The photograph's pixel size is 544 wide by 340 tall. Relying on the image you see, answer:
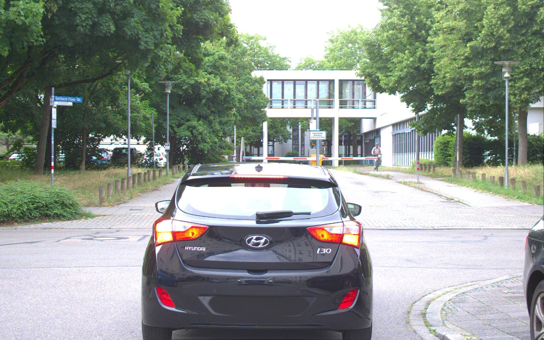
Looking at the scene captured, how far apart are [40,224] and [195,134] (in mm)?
31963

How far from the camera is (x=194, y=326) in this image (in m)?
6.77

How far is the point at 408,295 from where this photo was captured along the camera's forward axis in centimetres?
1094

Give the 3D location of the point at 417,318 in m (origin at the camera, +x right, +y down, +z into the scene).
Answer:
(1.45, 1.49, 9.56)

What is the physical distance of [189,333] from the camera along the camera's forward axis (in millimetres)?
6975

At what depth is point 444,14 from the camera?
4111cm

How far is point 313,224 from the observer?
7.08 metres

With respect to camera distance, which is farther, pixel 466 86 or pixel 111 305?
pixel 466 86

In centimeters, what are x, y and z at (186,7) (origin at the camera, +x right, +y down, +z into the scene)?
(-277, -524, 3213)

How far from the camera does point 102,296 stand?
34.7ft

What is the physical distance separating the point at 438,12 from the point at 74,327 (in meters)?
39.8

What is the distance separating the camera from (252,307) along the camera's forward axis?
683cm

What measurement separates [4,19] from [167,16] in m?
5.31

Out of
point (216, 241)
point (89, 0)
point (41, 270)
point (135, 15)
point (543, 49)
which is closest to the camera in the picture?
point (216, 241)

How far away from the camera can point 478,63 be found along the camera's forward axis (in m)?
40.2

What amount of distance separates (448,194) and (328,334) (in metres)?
25.5

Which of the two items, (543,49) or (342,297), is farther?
(543,49)

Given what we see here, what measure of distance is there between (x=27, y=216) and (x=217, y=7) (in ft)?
44.9

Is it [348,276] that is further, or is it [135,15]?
[135,15]

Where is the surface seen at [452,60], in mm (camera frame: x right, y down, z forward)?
(7665, -4426, 40832)

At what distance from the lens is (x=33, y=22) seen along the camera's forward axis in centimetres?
2448

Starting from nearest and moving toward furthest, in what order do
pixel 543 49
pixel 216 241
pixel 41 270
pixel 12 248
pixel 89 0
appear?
1. pixel 216 241
2. pixel 41 270
3. pixel 12 248
4. pixel 89 0
5. pixel 543 49

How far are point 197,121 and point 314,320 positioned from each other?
47.2m
